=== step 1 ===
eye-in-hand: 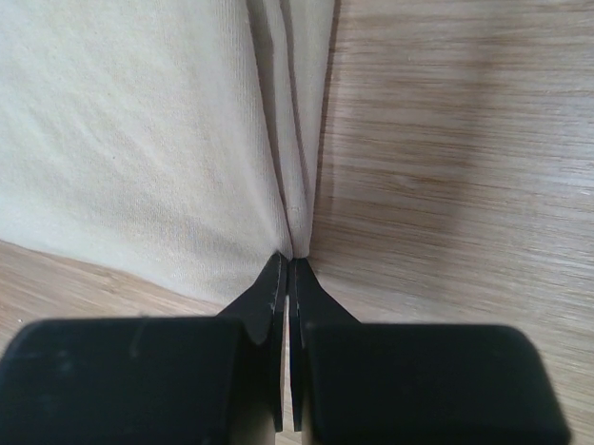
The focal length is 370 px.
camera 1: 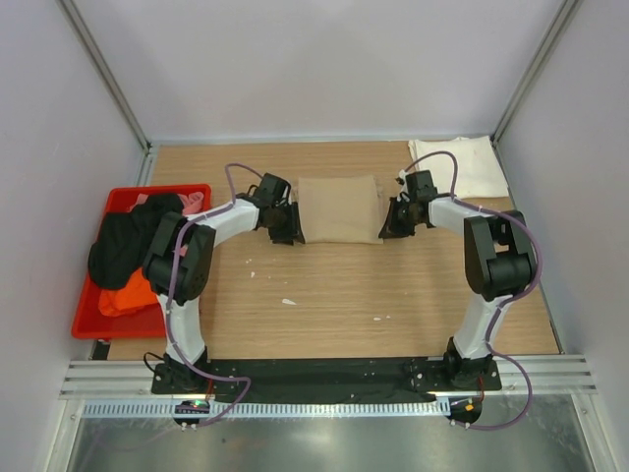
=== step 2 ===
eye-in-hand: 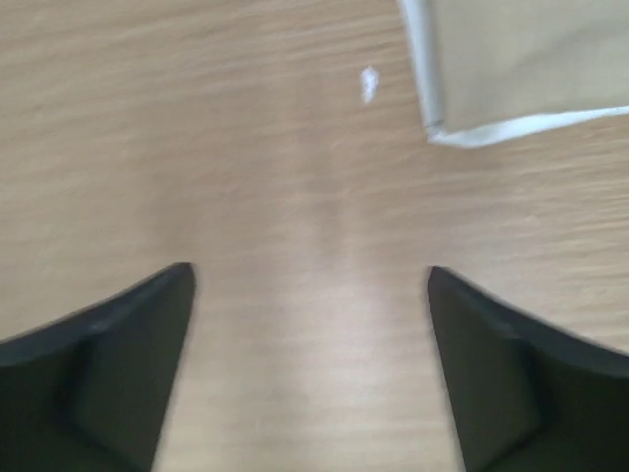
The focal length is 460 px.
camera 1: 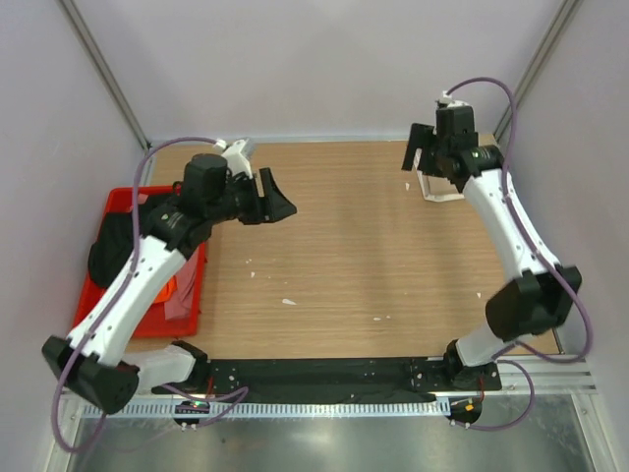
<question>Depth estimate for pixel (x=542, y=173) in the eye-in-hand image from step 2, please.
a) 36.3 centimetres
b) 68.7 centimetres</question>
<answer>a)</answer>
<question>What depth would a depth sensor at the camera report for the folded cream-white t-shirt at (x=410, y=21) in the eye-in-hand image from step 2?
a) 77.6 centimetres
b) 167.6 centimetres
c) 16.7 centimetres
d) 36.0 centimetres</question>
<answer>d)</answer>
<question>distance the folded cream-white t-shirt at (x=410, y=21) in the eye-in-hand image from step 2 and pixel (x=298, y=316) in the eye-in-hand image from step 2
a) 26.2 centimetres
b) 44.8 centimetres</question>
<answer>a)</answer>
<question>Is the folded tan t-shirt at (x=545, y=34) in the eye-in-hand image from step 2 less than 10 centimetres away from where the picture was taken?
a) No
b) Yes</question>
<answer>a)</answer>
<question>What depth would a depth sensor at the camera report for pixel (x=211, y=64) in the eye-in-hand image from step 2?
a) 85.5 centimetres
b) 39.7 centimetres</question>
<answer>b)</answer>
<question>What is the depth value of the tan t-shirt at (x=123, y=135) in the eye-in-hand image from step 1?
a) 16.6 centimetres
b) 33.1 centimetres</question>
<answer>a)</answer>
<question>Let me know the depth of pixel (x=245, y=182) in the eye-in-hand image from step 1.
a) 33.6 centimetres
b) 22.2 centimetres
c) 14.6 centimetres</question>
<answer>c)</answer>
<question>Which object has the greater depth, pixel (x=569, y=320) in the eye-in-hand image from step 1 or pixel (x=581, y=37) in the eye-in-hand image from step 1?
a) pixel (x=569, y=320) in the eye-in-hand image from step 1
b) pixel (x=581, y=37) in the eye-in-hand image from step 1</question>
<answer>a)</answer>
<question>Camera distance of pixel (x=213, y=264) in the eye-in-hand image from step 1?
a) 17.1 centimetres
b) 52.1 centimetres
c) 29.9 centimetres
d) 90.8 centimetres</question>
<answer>a)</answer>
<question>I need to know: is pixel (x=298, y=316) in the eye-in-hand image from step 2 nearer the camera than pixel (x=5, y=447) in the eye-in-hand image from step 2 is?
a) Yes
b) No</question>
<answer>b)</answer>
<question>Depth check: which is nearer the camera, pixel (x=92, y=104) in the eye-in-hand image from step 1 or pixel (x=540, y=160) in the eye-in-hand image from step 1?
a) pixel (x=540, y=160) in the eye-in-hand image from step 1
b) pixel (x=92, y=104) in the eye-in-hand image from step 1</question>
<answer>a)</answer>
